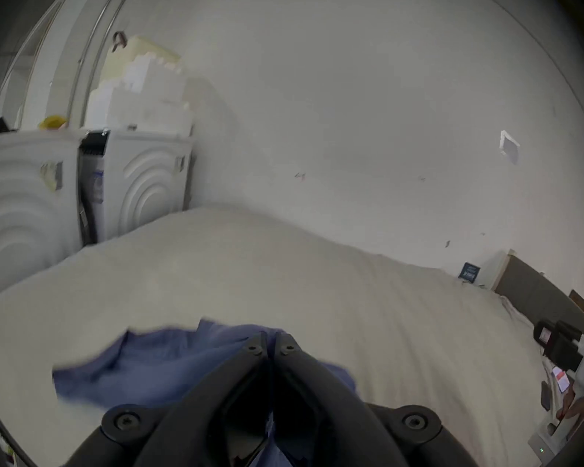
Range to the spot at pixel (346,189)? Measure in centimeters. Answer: 106.4
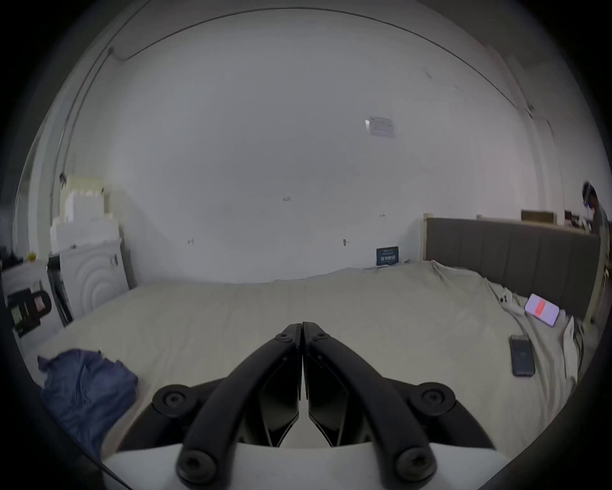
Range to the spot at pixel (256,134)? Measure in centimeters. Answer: 95.6
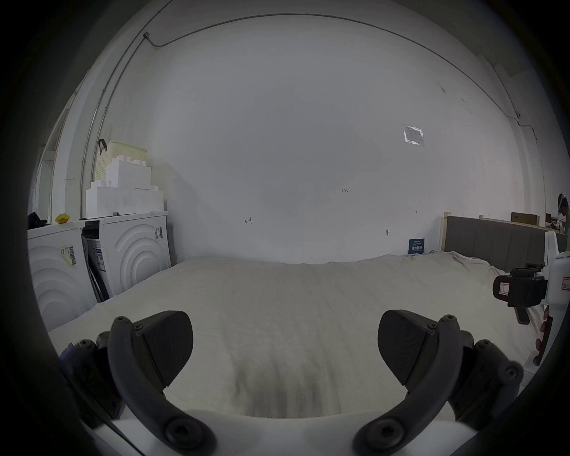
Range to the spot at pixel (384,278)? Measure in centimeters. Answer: 71.3
